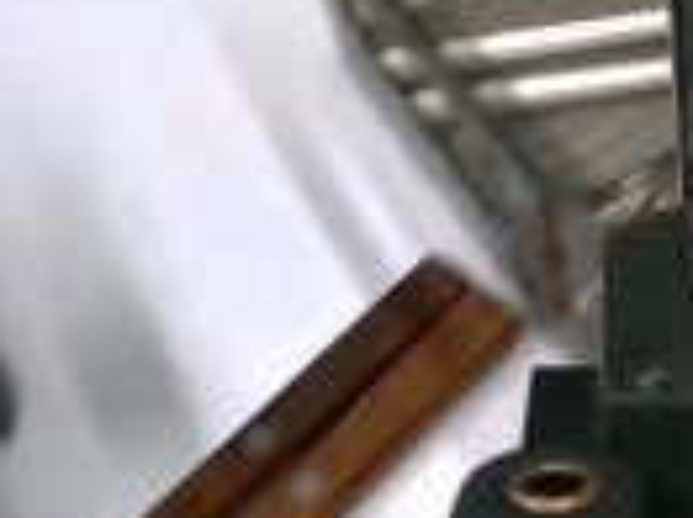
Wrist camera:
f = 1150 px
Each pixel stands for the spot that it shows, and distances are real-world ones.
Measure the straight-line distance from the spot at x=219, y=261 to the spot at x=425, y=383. Just about 8 cm.
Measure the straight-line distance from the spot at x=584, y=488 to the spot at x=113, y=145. Just about 29 cm.
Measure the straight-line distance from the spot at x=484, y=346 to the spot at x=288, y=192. Just about 8 cm.
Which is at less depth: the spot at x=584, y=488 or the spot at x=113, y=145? The spot at x=584, y=488 is the nearer one.
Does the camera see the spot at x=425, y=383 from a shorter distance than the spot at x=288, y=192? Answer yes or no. Yes
